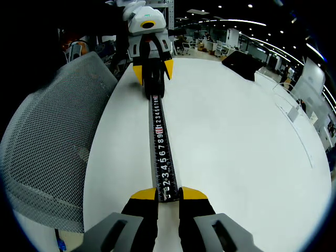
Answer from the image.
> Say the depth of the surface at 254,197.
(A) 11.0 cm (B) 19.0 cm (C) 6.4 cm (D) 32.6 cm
A
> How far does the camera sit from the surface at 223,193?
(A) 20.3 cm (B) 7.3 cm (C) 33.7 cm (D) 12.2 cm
D
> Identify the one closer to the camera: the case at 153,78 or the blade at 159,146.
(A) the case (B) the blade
B
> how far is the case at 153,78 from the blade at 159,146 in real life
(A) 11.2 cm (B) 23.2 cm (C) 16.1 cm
C
